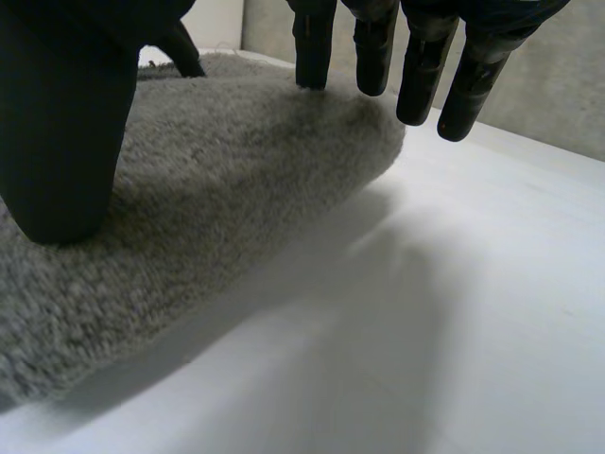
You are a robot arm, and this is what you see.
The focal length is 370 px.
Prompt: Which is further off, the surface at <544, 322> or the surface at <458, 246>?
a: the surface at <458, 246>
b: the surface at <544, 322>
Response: a

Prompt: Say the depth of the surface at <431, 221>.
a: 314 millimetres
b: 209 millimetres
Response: a

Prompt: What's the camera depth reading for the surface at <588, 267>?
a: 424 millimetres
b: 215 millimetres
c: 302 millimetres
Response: c

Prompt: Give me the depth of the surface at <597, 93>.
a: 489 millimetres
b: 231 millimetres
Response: a

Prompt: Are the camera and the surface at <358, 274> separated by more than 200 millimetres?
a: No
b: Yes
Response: b

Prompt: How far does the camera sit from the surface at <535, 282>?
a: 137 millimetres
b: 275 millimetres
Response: b

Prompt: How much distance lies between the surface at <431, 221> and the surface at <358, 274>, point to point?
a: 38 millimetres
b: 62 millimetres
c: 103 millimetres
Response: c

